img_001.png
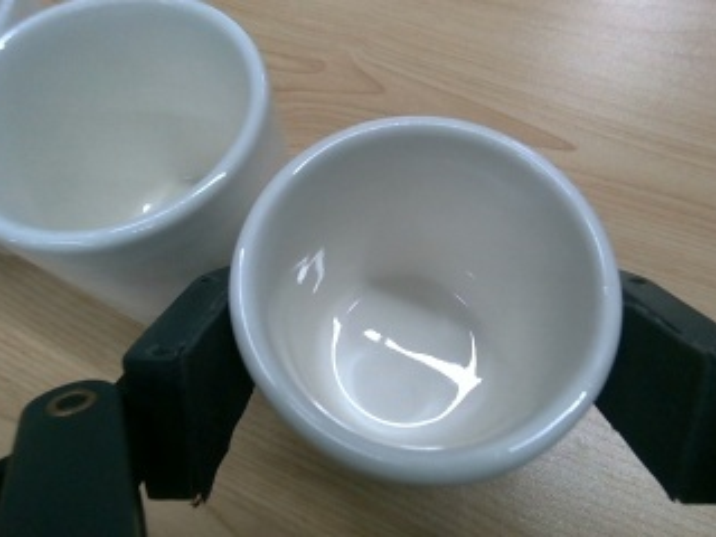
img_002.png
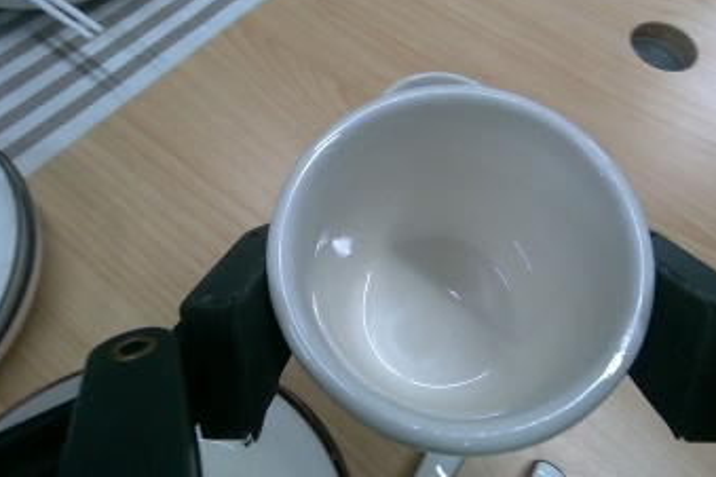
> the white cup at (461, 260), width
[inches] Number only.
2.2
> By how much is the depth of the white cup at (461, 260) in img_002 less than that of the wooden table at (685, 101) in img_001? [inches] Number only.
3.3
